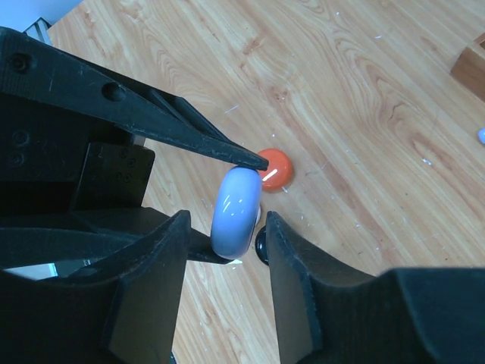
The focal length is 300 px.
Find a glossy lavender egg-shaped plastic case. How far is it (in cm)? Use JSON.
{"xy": [239, 191], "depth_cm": 13.6}
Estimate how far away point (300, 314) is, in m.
0.07
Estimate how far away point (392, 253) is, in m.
0.30
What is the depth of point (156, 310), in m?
0.09
